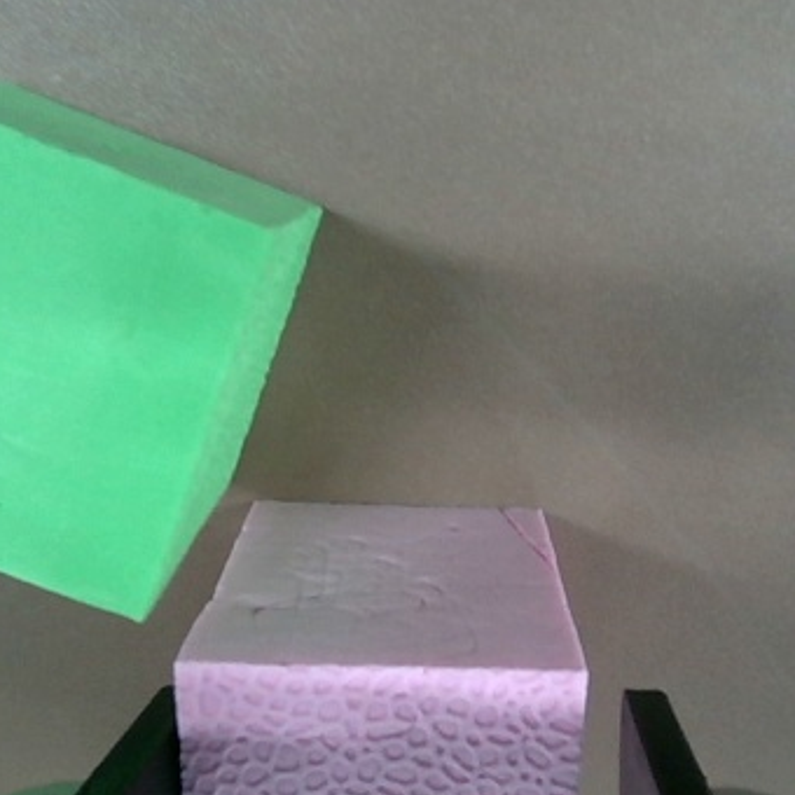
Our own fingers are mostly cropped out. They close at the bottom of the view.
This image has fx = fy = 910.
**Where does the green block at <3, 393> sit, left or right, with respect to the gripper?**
Left

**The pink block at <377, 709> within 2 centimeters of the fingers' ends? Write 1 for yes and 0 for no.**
0

